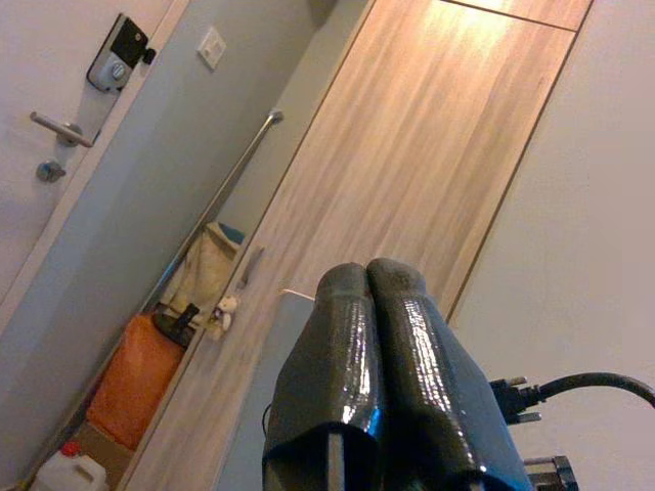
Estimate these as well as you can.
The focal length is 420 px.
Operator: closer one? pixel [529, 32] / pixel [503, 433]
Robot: Pixel [503, 433].
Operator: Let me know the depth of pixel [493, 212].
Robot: 32.7 in.
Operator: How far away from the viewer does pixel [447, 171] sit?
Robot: 34.1 in.
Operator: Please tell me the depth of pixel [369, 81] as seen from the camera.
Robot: 36.5 in.
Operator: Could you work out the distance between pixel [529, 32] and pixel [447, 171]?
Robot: 13.9 in.
